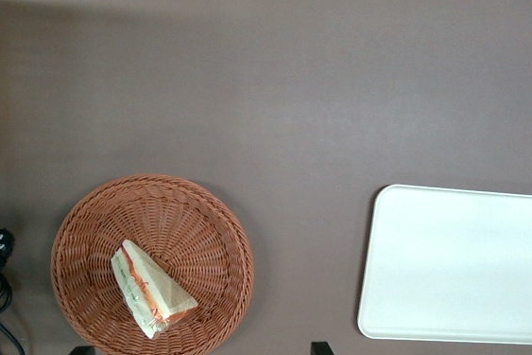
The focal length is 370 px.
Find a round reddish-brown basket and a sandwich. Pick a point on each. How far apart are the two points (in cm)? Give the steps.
Round reddish-brown basket: at (220, 232), depth ≈ 56.2 cm
Sandwich: at (149, 290), depth ≈ 49.4 cm
Gap across the image ≈ 11.8 cm
Depth gap = 56.2 − 49.4 = 6.8 cm
Straight-line distance = √(gap across the image² + depth gap²) = √(11.8² + 6.8²) = 13.6 cm
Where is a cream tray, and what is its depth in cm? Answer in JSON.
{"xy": [456, 264], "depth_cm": 62.1}
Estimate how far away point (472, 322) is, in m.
0.645
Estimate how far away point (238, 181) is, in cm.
57.1
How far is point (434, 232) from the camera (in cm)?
60.7
